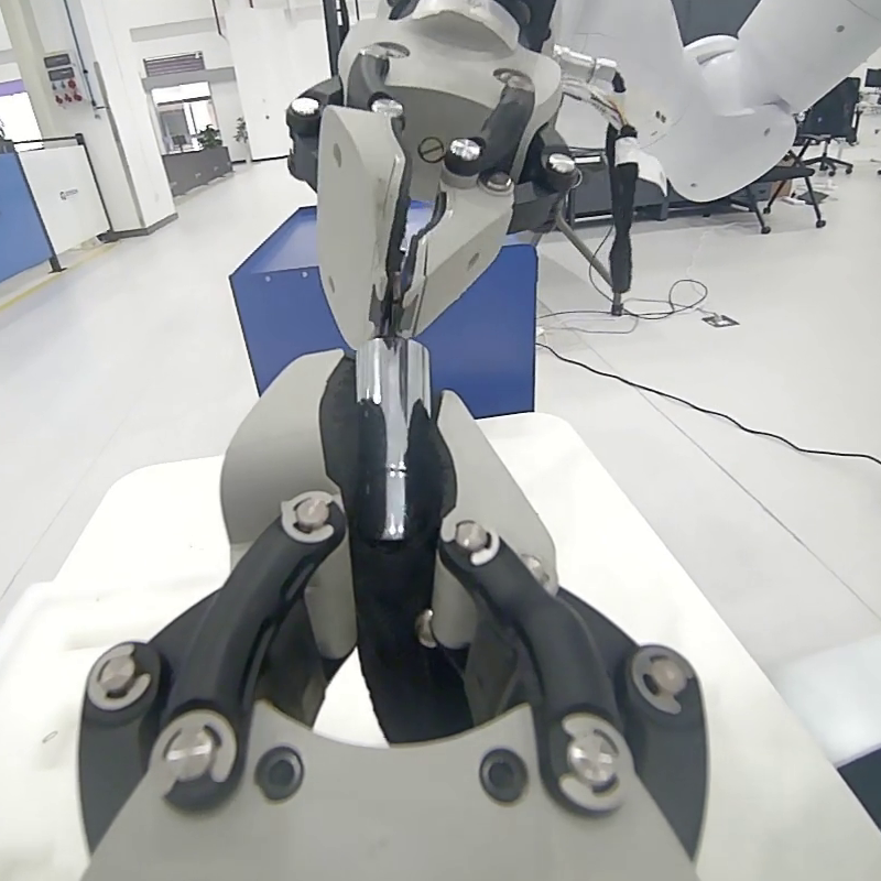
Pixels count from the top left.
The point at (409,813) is 11.3 in above the table.
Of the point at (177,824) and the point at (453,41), the point at (177,824) is lower.
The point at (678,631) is 0.0 in above the table.
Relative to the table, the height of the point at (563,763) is 11.3 in.
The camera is 13.7 in above the table.
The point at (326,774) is 11.2 in above the table.
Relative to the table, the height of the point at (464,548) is 11.3 in.
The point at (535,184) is 13.1 in above the table.
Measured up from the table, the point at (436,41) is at 14.8 in.
